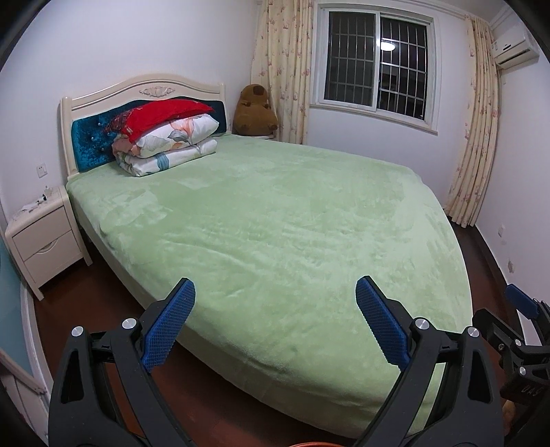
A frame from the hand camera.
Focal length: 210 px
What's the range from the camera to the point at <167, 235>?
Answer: About 50.7 cm.
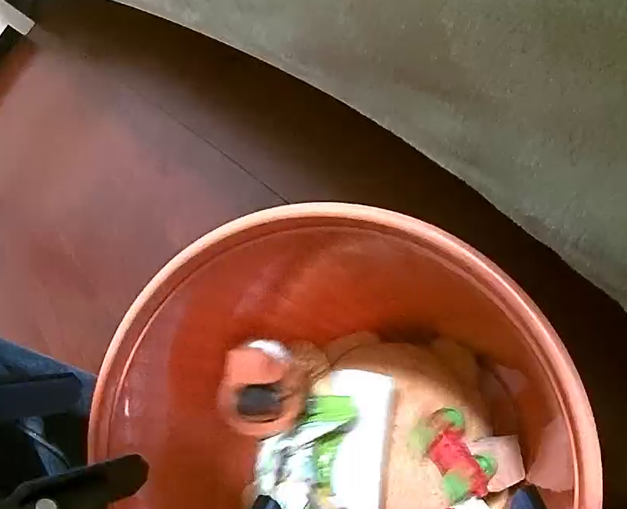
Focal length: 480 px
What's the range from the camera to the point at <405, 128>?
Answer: About 20.6 cm.
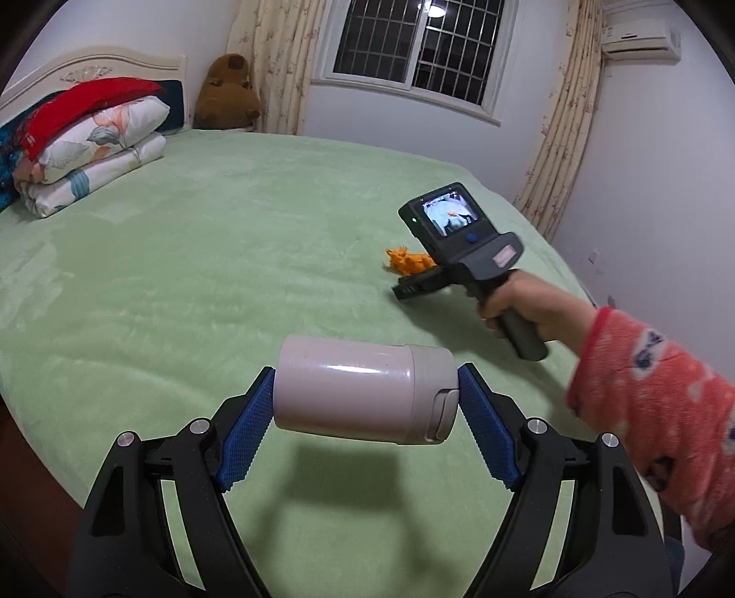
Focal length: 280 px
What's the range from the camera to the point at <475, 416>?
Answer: About 9.9 cm.
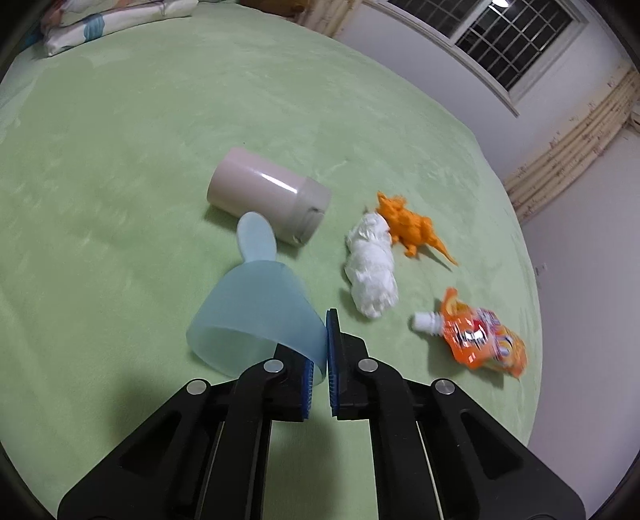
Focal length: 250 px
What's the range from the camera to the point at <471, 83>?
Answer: About 127.8 cm.
